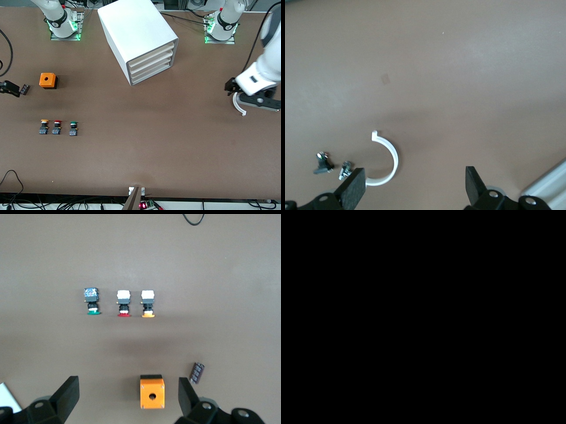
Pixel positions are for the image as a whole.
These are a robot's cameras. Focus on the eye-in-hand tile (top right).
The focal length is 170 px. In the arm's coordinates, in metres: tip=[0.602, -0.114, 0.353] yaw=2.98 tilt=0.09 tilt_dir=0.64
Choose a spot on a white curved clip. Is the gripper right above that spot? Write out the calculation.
White curved clip: at (395, 160)
Going straight down, the gripper lands at: (430, 109)
Offset right in the picture ≈ -0.113 m
Offset up in the picture ≈ -0.157 m
Picture right, in the arm's axes = (cos(yaw), sin(yaw)) = (cos(2.98), sin(2.98)) = (-0.987, 0.161)
Picture up, in the arm's axes = (-sin(yaw), cos(yaw)) = (-0.161, -0.987)
Move = offset right * picture right + offset up * picture up = -0.113 * (-0.987, 0.161) + (-0.157) * (-0.161, -0.987) = (0.137, 0.137) m
Goal = tip + move = (0.602, -0.114) + (0.137, 0.137) = (0.739, 0.023) m
Length of the move = sqrt(0.137^2 + 0.137^2) = 0.194 m
Lined up (within 0.02 m)? 0.194 >= 0.02, so no
